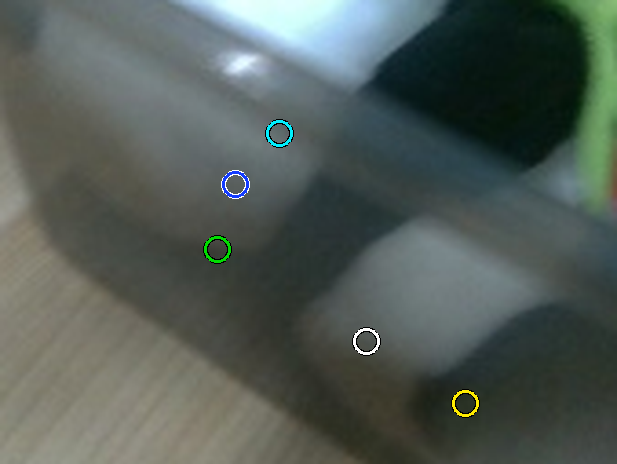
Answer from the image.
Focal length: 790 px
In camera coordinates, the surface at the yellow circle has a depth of 17 centimeters.
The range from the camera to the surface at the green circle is 18 centimeters.
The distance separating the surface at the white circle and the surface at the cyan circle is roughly 7 centimeters.
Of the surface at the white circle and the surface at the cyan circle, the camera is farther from the surface at the white circle.
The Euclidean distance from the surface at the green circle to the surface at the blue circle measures 3 centimeters.
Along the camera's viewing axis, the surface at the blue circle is 16 centimeters out.
